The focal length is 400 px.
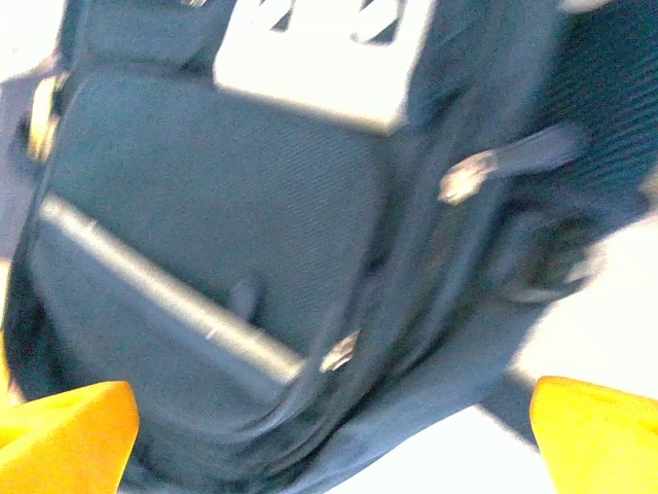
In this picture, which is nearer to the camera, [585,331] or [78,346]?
[585,331]

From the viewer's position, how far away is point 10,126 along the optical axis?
413mm

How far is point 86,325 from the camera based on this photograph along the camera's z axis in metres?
0.233

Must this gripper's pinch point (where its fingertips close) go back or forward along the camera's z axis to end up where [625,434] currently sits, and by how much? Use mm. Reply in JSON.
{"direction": "back", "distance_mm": 28}

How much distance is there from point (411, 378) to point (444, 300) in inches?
1.39

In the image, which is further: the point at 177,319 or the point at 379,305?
the point at 177,319

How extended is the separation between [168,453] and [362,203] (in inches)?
6.21

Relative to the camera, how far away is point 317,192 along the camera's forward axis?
0.167 m

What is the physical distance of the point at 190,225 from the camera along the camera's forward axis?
7.89 inches

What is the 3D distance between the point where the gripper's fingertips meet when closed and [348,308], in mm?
69

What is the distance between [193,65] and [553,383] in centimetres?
22.5

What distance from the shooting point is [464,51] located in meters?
0.150

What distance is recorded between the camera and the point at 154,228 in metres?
0.215

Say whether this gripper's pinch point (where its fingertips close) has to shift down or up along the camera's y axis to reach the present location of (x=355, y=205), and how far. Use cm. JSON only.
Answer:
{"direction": "up", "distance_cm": 5.2}

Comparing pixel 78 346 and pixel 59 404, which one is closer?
pixel 59 404

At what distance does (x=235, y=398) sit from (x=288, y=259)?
6.5 centimetres

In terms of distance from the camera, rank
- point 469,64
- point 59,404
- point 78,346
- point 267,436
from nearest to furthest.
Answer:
point 59,404 < point 469,64 < point 267,436 < point 78,346

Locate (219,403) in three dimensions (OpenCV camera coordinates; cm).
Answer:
(-5.0, 7.0, 17.8)

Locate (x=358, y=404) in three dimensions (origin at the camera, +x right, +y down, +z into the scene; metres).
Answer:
(0.011, 0.067, 0.169)

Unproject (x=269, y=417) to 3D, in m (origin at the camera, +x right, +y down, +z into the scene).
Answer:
(-0.026, 0.071, 0.167)

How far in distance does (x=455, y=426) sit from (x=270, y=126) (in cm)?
16.4

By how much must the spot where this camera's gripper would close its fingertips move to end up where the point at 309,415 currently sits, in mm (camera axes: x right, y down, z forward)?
(-10, 36, 77)

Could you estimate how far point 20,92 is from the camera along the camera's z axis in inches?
16.13

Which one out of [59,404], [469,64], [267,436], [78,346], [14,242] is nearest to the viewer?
[59,404]

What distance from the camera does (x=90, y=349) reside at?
0.750 ft

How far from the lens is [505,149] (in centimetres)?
14.4

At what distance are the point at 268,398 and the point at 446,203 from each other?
0.353 feet
